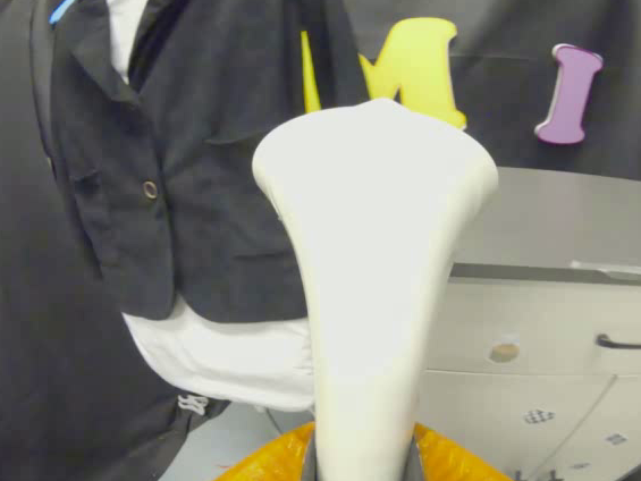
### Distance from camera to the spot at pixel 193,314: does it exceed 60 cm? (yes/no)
no

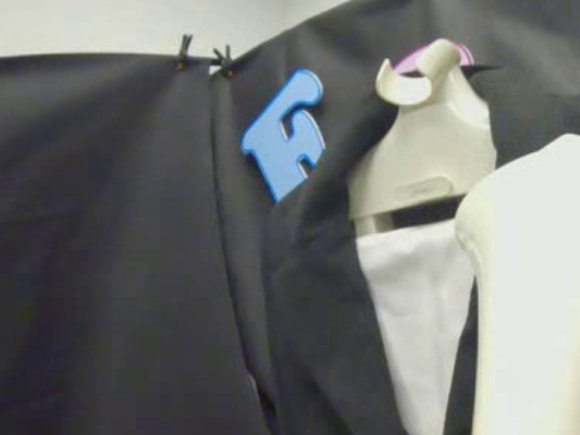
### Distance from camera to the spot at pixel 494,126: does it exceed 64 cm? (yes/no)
no

